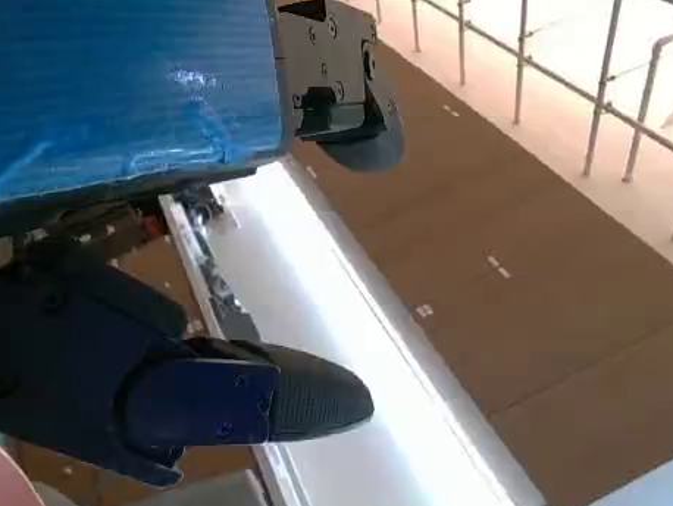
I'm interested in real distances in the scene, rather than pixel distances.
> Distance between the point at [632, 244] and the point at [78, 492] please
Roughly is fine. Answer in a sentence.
It's about 210 centimetres.
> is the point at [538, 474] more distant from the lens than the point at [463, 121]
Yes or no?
no
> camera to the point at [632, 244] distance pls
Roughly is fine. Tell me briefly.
Estimated at 221 centimetres.
